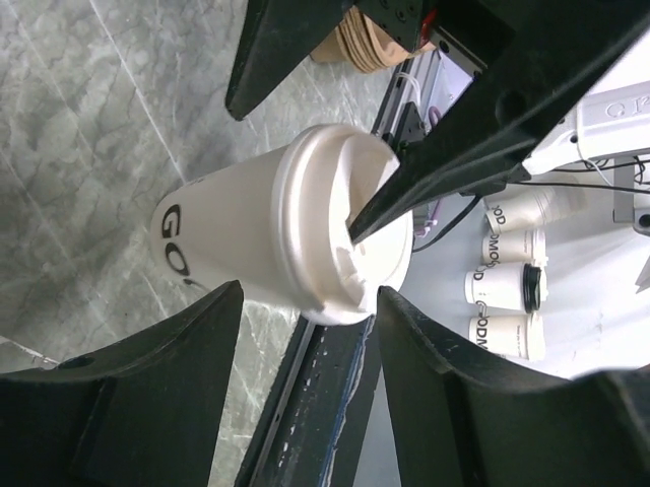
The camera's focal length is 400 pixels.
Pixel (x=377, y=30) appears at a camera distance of 0.315 metres.
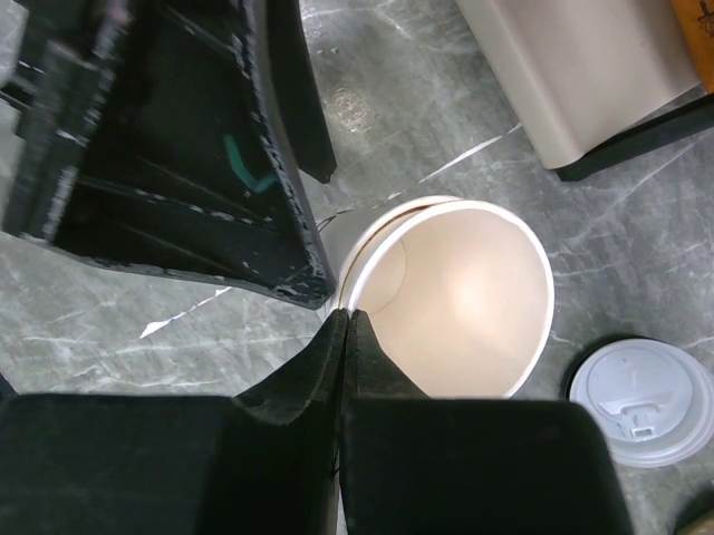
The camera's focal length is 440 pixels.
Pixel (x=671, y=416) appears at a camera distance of 0.311 metres.
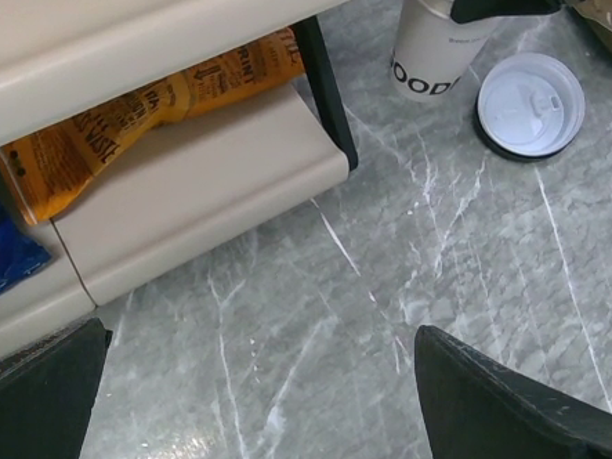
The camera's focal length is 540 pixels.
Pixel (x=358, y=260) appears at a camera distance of 0.445 metres.
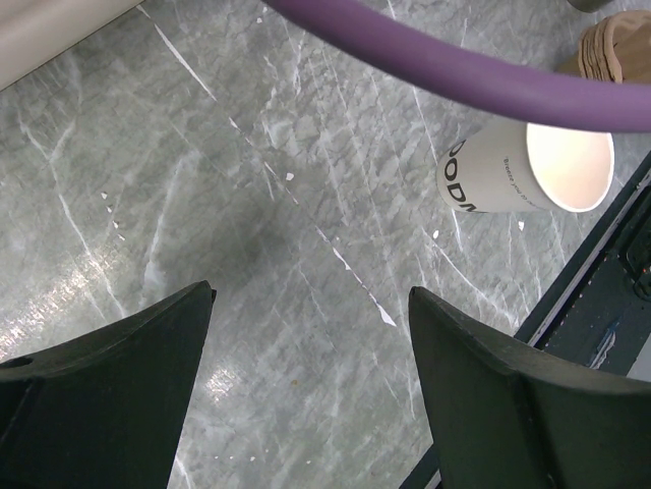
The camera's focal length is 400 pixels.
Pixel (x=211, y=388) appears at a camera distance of 0.277 metres.
